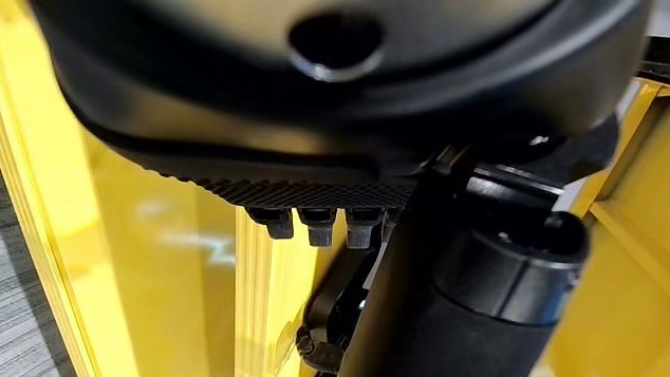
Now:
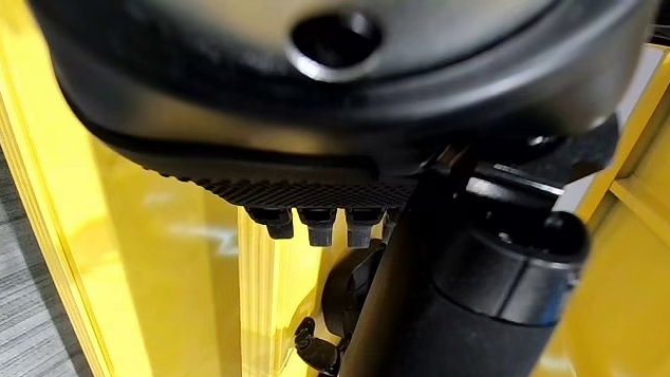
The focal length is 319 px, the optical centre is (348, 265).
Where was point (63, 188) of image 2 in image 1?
[56, 196]
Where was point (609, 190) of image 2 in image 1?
[589, 211]
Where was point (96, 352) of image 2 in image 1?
[84, 360]
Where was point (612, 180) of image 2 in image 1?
[592, 201]
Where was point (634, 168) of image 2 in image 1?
[612, 191]
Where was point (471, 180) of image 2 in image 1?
on the gripper
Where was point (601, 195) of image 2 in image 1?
[583, 213]
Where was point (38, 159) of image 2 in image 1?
[32, 168]
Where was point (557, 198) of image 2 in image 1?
on the gripper
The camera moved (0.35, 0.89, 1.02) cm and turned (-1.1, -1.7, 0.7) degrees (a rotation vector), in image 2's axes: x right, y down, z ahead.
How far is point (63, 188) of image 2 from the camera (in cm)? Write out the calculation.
Match in image 1: (56, 196)
Lens distortion: small
Without the rotation = (56, 196) rotated by (1.1, 1.7, -0.7) degrees = (71, 195)
Shift in x = 71 - 63 = 8 px, too small to triangulate
Estimated depth ≈ 51.4 cm
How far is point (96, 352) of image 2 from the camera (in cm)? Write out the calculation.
Match in image 1: (84, 360)
Lens distortion: small
Without the rotation = (84, 360) rotated by (1.1, 1.7, -0.7) degrees = (102, 354)
Shift in x = 102 - 96 = 6 px, too small to triangulate
Estimated depth ≈ 67.2 cm
